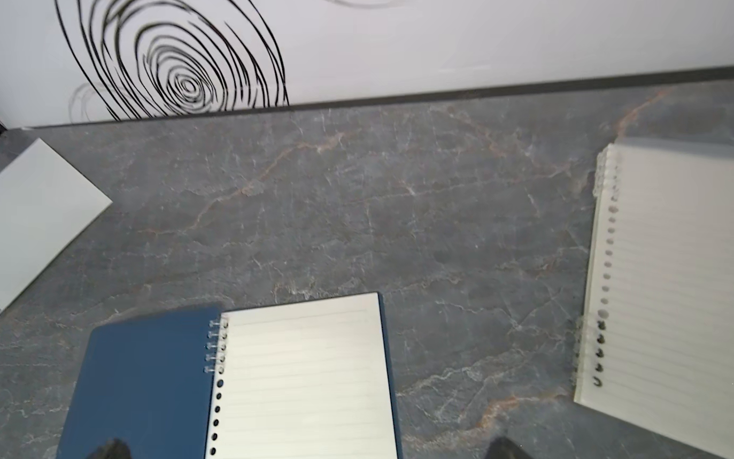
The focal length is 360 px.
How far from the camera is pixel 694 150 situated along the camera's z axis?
13.17 inches

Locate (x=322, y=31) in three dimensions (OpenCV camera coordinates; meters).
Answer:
(-0.054, -0.207, 0.414)

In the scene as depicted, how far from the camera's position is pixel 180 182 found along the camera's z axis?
41.1cm

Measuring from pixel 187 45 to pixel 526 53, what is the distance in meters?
0.395

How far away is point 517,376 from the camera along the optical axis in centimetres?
26.6

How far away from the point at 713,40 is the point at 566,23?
0.125m

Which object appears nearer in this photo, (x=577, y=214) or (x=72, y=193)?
(x=577, y=214)

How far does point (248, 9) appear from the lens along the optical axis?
0.402 meters

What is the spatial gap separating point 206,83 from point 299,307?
345mm

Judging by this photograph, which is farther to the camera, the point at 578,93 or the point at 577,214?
the point at 578,93

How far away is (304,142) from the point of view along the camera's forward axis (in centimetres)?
41.5

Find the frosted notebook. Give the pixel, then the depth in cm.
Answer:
[716,288], 27.9 cm

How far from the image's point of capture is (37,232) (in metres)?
0.400

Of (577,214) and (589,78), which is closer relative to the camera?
(577,214)

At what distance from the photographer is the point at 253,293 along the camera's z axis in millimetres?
322

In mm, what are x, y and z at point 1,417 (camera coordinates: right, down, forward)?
(-353, 170, 284)

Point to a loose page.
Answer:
(28,215)

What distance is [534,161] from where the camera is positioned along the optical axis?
0.358 meters

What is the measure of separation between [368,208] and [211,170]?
7.97 inches
